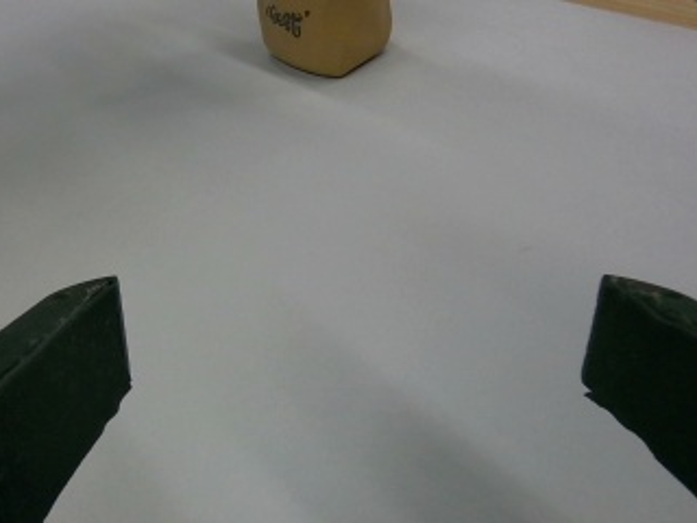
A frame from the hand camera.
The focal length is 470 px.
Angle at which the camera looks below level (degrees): 49°
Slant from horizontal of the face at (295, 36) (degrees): 88°
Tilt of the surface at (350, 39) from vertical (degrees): 1°
